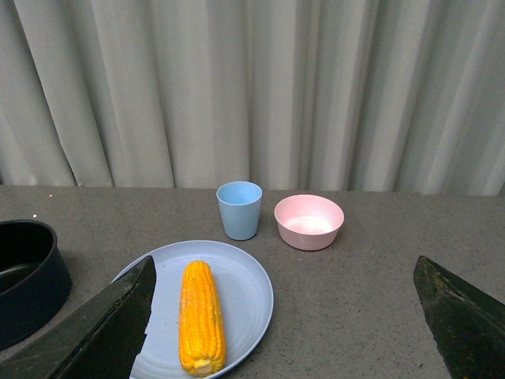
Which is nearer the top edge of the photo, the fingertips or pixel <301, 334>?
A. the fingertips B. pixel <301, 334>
A.
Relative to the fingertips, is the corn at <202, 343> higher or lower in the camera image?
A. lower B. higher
A.
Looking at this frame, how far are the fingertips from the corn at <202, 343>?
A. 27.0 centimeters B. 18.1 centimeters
A.
